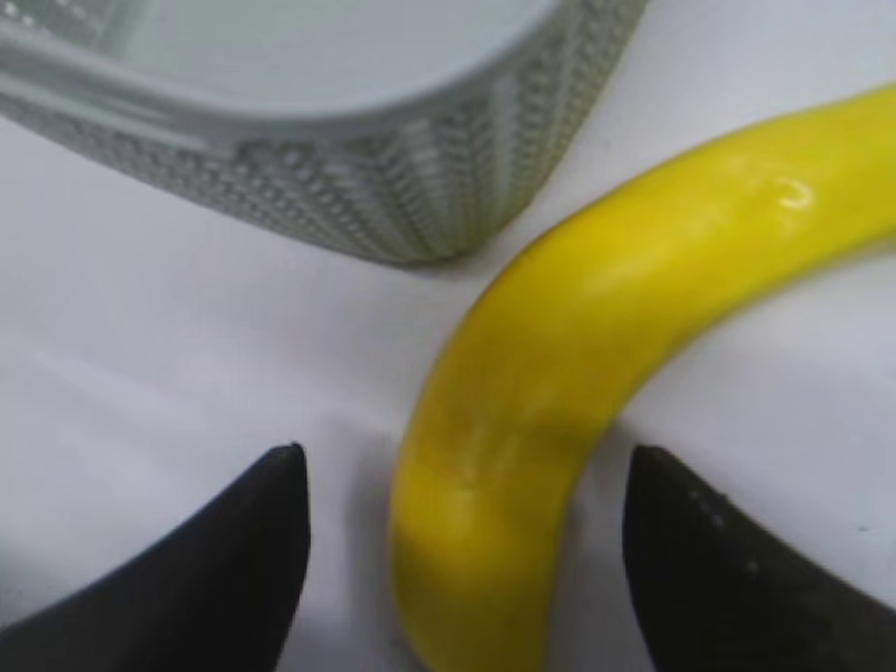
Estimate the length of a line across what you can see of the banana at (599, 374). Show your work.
True span ≈ 12.1 cm
Opposite edges: (402, 619), (814, 109)
Span in the image = sqrt((814 - 402)^2 + (619 - 109)^2) = 656 px
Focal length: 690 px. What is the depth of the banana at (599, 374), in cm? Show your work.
Depth = focal length * true span / span in the image = 690 * 12.1 / 656 = 12.7 cm
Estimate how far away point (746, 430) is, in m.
0.14
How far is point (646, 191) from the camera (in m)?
0.13
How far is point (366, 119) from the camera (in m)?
0.09
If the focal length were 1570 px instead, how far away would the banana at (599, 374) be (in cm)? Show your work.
Depth = focal length * true span / span in the image = 1570 * 12.1 / 656 = 29.0 cm
